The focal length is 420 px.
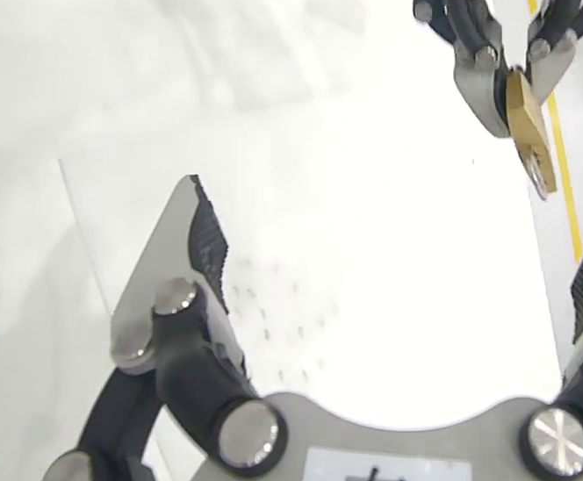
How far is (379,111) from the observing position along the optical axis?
32.7 cm

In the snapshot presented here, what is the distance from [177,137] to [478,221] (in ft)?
0.939

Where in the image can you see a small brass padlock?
(522, 111)

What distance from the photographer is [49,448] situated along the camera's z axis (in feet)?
0.810

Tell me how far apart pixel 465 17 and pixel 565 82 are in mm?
2335

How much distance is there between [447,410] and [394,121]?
0.846ft

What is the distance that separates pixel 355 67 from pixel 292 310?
189mm

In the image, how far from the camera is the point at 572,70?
1928 millimetres

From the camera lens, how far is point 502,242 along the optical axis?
412 mm

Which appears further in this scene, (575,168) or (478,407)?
(575,168)

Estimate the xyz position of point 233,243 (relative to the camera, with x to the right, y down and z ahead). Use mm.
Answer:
(-34, 1, 279)

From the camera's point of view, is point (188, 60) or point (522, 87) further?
point (188, 60)

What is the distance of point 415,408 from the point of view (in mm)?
359

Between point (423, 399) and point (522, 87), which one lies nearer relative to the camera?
point (522, 87)

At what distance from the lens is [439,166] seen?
1.190 ft

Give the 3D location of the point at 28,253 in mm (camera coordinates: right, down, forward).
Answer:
(-128, 5, 236)

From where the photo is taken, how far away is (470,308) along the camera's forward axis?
39.0 cm

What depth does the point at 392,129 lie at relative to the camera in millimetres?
335
